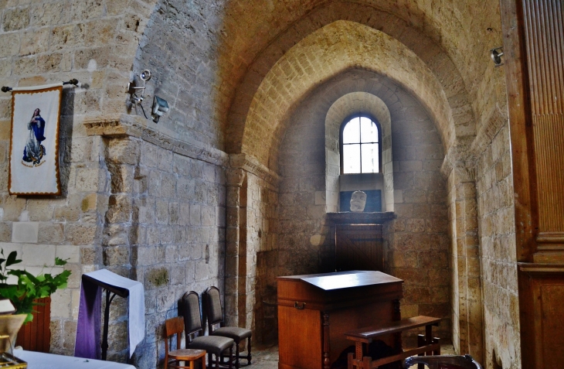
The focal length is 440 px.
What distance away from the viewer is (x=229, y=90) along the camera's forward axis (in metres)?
6.26

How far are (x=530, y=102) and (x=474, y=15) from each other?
89.9 inches

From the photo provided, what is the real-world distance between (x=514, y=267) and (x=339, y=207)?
15.8 feet

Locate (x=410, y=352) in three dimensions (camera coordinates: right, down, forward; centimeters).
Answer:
(127, 166, 438)

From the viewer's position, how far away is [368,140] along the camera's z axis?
838 cm

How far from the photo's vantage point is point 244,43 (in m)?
6.03

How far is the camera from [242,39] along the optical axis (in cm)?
595

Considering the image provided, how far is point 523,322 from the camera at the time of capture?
2.06m

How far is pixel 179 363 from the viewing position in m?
4.71

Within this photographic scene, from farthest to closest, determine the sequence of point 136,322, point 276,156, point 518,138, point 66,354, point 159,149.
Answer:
point 276,156
point 159,149
point 66,354
point 136,322
point 518,138

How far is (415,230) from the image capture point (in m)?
7.41

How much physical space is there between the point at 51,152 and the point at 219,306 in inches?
107

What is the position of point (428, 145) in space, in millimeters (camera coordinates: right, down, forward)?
(2478, -667, 7500)

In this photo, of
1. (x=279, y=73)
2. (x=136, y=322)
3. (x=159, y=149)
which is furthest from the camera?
(x=279, y=73)

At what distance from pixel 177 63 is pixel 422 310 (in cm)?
531

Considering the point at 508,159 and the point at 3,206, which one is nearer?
the point at 508,159

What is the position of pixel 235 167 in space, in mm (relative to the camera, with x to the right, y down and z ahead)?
(-662, -241, 6273)

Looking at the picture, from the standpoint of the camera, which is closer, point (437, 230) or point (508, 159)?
point (508, 159)

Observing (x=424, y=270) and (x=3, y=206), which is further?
(x=424, y=270)

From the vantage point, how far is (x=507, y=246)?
3721 mm

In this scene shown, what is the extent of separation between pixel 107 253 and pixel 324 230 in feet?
14.6

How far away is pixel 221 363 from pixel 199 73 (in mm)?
3474

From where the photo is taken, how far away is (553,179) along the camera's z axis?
2090mm
